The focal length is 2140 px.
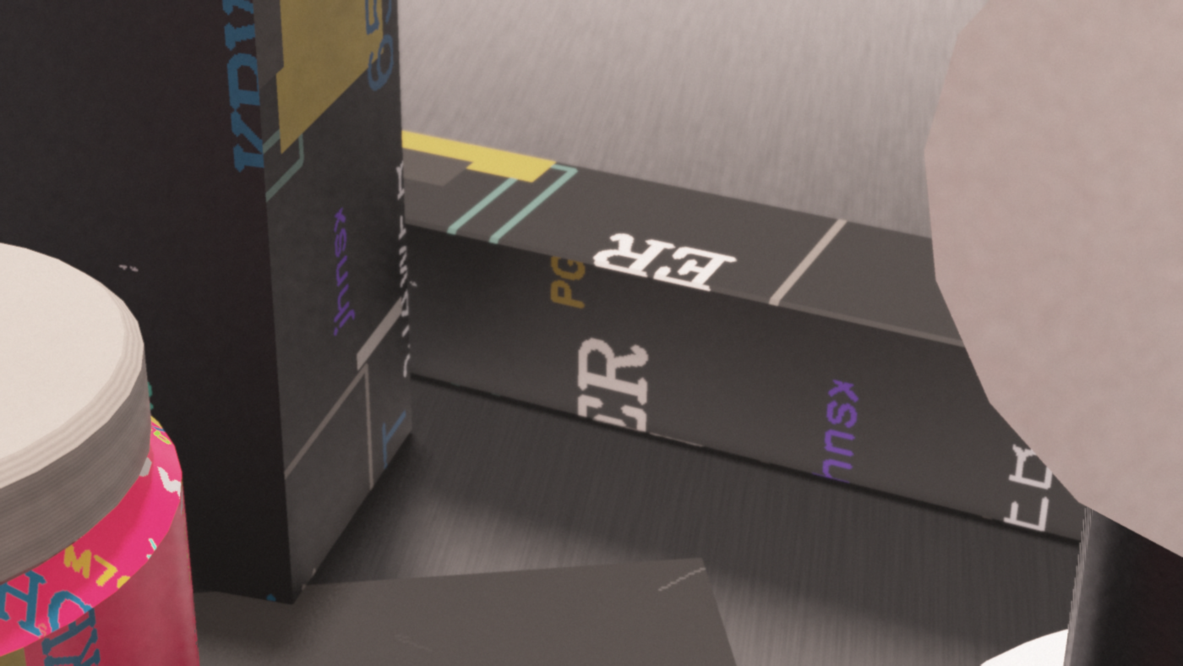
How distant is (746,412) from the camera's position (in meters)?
0.432

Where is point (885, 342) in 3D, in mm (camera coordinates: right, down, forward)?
(56, 2, 411)

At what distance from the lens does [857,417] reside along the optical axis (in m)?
0.421

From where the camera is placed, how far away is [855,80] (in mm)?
621

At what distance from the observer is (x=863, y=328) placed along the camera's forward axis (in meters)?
0.412

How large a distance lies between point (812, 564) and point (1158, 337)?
17.9cm

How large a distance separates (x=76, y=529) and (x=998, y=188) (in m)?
0.110

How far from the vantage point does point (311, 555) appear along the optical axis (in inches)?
15.58

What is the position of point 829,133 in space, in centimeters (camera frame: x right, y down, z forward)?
(6.5, -5.5, 58.6)

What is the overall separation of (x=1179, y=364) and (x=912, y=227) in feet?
1.002

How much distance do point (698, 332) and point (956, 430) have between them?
0.055 meters

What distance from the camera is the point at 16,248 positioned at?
267 millimetres

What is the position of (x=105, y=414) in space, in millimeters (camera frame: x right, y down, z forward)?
(-53, 9, 235)

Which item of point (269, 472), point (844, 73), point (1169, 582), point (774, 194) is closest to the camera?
point (1169, 582)

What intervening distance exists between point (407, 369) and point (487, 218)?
38mm

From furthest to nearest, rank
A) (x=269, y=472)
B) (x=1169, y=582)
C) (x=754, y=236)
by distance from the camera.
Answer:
(x=754, y=236)
(x=269, y=472)
(x=1169, y=582)

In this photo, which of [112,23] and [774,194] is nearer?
[112,23]

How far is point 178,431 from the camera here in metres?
0.378

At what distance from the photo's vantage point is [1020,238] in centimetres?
24.4

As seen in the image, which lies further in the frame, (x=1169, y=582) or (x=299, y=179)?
(x=299, y=179)

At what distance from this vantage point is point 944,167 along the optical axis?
250mm

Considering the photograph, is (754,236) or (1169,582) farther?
(754,236)

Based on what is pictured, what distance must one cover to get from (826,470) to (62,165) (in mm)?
163
